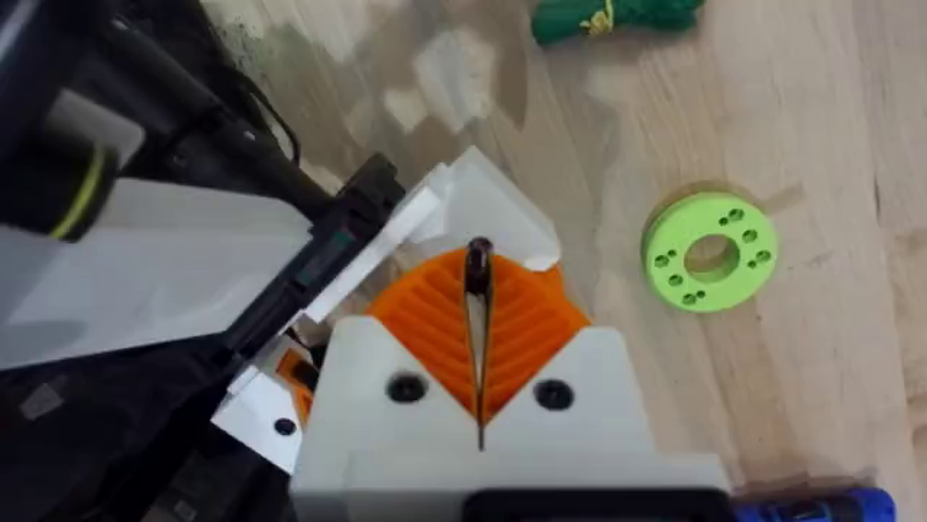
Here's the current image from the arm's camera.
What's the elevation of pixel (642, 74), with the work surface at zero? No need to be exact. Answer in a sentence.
It's 0 mm up.
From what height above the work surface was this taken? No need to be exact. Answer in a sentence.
It's 379 mm up.
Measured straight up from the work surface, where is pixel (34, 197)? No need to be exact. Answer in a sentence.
Its height is 295 mm.
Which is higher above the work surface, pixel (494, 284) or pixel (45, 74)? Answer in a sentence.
Pixel (45, 74) is higher.
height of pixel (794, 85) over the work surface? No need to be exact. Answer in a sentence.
It's 0 mm up.
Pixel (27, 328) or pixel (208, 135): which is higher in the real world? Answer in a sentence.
It's pixel (27, 328).
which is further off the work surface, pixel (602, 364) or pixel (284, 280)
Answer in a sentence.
Pixel (602, 364) is higher.
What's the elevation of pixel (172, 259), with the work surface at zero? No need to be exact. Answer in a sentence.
It's 245 mm up.
